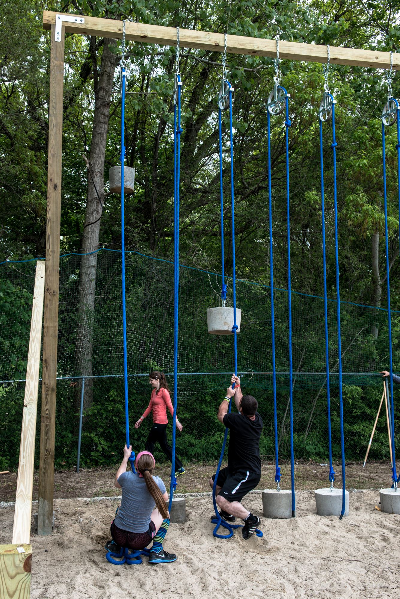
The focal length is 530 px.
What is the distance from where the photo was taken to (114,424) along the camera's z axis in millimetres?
8016

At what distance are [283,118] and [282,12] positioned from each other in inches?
72.2

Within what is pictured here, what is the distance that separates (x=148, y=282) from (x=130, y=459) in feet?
14.3

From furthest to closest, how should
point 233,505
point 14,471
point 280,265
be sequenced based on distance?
point 280,265 → point 14,471 → point 233,505

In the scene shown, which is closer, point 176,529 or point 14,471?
point 176,529

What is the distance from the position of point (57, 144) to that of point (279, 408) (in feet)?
20.1

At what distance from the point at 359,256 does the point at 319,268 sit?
3.51 ft

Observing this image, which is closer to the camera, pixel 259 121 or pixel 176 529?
pixel 176 529

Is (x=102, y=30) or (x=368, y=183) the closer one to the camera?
(x=102, y=30)

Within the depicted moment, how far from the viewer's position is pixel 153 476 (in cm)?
373

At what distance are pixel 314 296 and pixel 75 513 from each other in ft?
16.4

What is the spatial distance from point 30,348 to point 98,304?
4136 mm

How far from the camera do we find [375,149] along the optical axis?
8.95 metres

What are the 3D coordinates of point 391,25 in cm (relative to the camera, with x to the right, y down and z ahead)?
(372, -534, 1033)

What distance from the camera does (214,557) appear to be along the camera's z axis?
12.6ft

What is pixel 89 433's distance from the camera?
311 inches

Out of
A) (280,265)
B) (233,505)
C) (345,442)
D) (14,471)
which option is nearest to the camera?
(233,505)

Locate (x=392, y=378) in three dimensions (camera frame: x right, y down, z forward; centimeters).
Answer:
(210, 86, 579)

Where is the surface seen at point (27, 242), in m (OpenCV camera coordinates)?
(-3.30, -1.10, 10.16)

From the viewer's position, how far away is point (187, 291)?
809cm

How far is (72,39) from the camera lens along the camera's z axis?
11320 mm

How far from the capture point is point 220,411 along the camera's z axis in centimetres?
445

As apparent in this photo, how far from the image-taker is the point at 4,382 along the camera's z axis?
6875 mm
